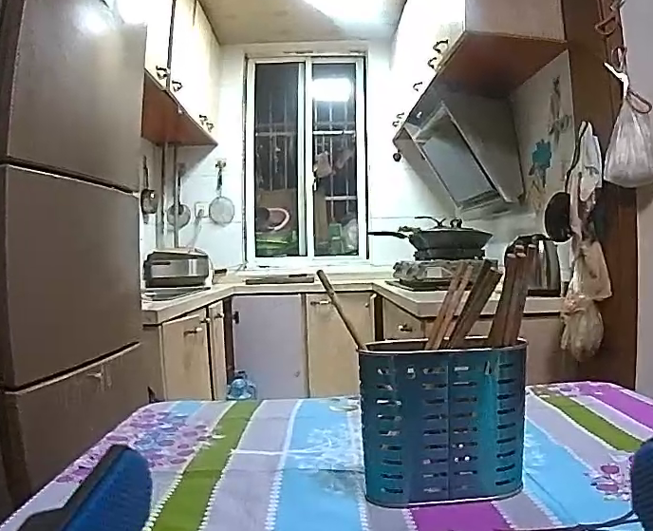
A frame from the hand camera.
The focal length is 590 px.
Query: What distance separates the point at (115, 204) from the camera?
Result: Looks like 1.199 meters.
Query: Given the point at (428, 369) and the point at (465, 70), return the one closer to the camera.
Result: The point at (428, 369) is nearer the lens.
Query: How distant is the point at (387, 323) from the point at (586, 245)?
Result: ~1.210 meters
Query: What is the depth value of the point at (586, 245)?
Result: Close to 1.579 meters.
